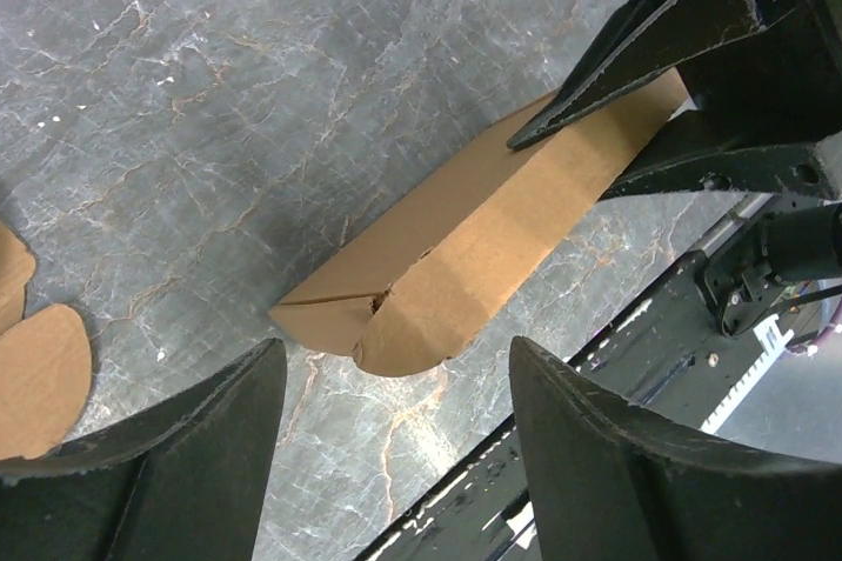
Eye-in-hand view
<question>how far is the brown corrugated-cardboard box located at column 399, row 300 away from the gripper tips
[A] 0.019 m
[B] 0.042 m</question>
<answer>[A] 0.019 m</answer>
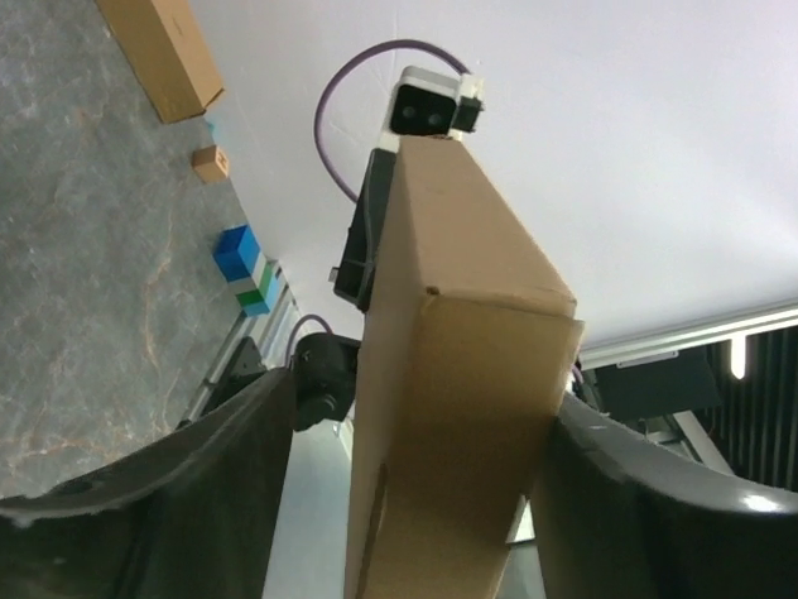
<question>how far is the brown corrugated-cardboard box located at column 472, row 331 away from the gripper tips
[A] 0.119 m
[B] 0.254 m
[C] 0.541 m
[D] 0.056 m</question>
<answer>[D] 0.056 m</answer>
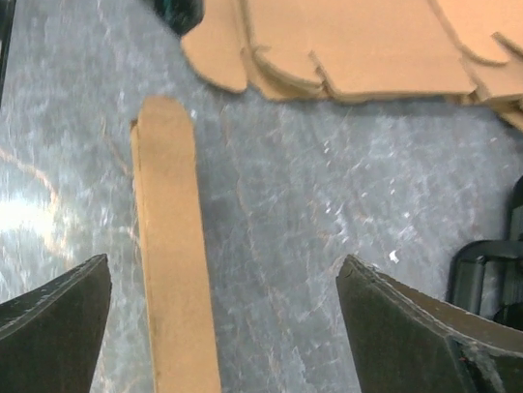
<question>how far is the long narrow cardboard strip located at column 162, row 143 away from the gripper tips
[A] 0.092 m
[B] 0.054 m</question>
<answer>[A] 0.092 m</answer>
